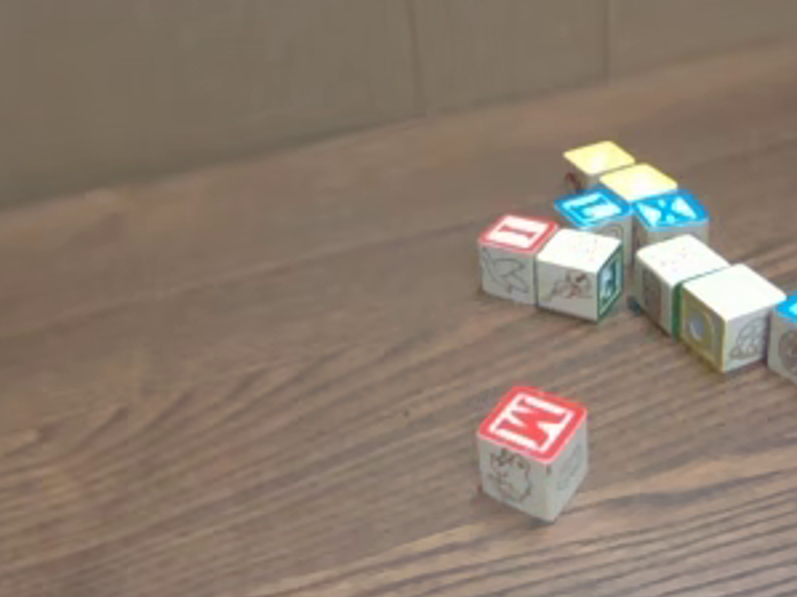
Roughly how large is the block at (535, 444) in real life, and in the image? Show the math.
Physical size ≈ 4.1 cm
Opposite edges: (508, 502), (557, 398)
Size in the image = sqrt((557 - 508)^2 + (502 - 398)^2) = 115 px
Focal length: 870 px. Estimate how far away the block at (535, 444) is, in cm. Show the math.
Depth = focal length * physical size / size in the image = 870 * 4.1 / 115 = 31.0 cm
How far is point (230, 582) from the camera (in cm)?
30.2
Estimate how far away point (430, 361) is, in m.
0.392
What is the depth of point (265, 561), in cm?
30.8
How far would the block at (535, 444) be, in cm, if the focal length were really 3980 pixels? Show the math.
Depth = focal length * physical size / size in the image = 3980 * 4.1 / 115 = 141.9 cm
